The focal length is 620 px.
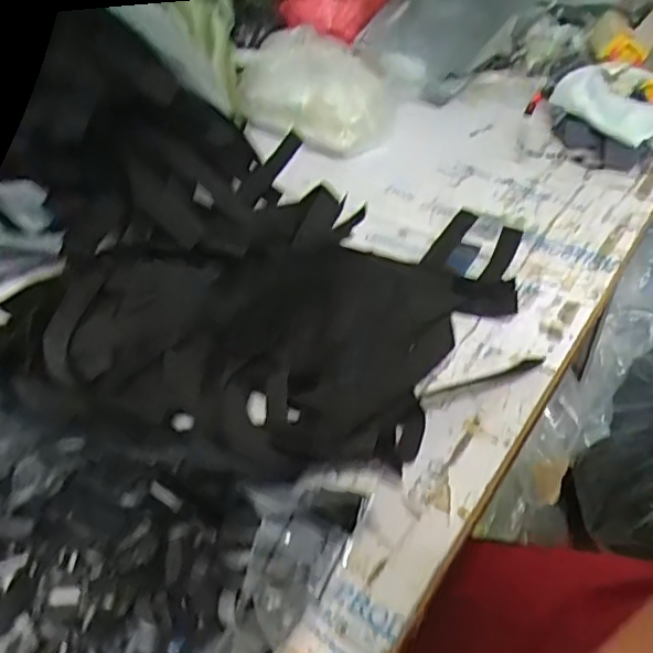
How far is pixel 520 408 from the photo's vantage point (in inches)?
20.22

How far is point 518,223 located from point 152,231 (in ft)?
1.37

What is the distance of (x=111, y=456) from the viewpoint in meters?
0.44

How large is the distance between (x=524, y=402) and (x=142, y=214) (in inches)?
14.29

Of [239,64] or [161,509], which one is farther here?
[239,64]

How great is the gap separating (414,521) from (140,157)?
0.38 metres

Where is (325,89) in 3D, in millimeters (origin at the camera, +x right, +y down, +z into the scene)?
(-1, -309, 805)

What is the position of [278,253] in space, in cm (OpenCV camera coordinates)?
(-4.6, -7.0, 59.0)

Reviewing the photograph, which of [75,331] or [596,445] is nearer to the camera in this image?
[75,331]

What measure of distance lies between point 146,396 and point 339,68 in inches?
20.42

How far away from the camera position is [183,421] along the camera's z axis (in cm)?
48.8

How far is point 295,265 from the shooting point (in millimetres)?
591

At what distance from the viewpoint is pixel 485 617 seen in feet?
1.62

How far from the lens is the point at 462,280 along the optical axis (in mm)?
589

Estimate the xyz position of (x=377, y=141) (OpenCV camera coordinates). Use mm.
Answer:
(68, -246, 822)

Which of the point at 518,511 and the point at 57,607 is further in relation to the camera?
the point at 518,511

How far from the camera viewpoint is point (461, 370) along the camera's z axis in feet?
1.78

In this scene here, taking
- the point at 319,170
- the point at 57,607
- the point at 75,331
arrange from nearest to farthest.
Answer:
1. the point at 57,607
2. the point at 75,331
3. the point at 319,170

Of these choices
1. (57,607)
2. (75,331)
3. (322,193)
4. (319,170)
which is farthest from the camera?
(319,170)

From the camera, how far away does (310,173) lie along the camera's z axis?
2.730 feet

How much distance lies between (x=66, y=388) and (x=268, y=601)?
8.22 inches

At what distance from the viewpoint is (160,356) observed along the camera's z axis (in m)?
0.49

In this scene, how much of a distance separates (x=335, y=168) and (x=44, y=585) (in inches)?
23.25
